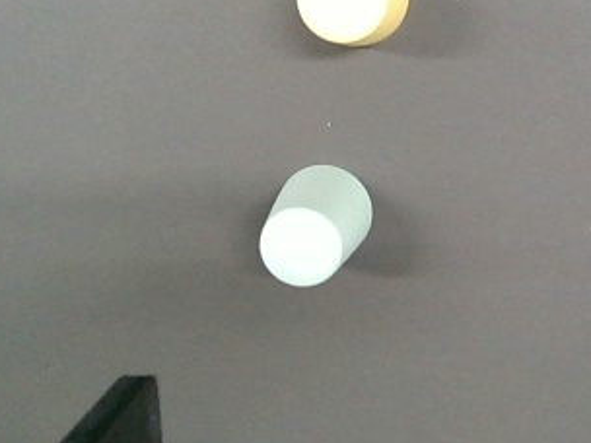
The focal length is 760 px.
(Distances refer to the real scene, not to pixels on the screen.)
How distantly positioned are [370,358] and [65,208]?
273 mm

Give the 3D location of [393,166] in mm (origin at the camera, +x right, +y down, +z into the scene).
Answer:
(76, -43, 575)

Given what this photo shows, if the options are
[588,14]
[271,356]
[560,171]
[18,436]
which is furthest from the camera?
[18,436]

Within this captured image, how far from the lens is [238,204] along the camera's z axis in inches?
23.99

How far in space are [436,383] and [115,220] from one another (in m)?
0.290

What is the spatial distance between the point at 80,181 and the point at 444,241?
0.292m

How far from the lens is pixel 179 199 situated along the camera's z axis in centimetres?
61.8

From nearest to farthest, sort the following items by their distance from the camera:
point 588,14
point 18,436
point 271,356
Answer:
point 588,14 < point 271,356 < point 18,436

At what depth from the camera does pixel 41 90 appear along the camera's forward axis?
613 mm

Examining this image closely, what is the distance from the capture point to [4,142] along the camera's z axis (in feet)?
2.073

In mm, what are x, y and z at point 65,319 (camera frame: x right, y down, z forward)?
(-187, 79, 670)

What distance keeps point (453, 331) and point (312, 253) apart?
6.63 inches

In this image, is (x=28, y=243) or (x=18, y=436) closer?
(x=28, y=243)

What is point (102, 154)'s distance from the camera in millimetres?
619

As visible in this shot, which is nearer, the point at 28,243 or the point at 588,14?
the point at 588,14

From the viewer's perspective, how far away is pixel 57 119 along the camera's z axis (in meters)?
0.617

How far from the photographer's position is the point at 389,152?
22.53 inches

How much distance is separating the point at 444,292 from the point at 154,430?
1.505 ft

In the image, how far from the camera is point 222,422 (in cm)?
67.1

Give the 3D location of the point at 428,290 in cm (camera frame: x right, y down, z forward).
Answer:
(10.6, 5.5, 59.9)

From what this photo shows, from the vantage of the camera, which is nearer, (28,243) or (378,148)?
(378,148)

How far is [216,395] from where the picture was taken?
66.4 centimetres

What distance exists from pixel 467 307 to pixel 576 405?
0.123m
